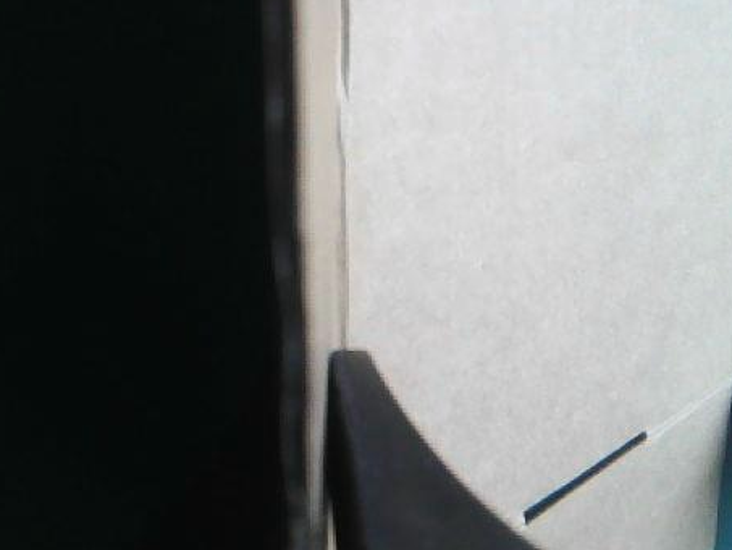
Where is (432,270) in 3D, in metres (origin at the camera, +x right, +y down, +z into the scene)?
(0.013, -0.001, 0.156)

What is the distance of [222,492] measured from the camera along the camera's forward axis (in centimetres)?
8.2

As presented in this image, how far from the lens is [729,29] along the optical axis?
0.212m

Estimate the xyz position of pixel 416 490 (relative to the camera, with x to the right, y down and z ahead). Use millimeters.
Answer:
(5, 21, 82)

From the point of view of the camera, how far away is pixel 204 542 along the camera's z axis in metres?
0.073

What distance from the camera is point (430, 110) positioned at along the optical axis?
145 mm

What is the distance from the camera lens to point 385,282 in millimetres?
148

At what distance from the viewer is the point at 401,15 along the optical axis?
5.30 inches

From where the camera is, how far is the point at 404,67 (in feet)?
0.453

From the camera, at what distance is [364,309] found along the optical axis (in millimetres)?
147

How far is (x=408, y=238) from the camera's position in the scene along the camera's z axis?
149 mm

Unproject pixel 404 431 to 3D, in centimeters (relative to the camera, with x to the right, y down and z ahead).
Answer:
(0.4, 1.8, 9.5)

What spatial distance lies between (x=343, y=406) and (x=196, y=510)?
26 mm
